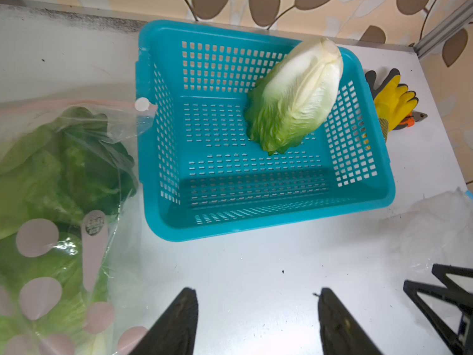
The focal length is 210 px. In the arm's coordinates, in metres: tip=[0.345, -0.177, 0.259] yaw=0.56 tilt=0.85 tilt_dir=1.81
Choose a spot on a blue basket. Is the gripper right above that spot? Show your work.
Blue basket: pixel (217, 188)
Spot straight below the gripper: (203, 268)
Offset right in the picture: about 0.013 m
Offset up in the picture: about 0.113 m
Picture right, in the arm's axes = (cos(yaw), sin(yaw)) = (cos(0.56), sin(0.56)) = (0.847, 0.531)
Picture up, in the arm's axes = (-sin(yaw), cos(yaw)) = (-0.531, 0.847)
Move = offset right * picture right + offset up * picture up = 0.013 * (0.847, 0.531) + 0.113 * (-0.531, 0.847) = (-0.049, 0.103) m
New position = tip + move = (0.345, -0.177) + (-0.049, 0.103) = (0.296, -0.074) m
Length of the move = sqrt((-0.049)^2 + 0.103^2) = 0.114 m
Lined up (within 0.02 m)? 0.114 >= 0.02, so no
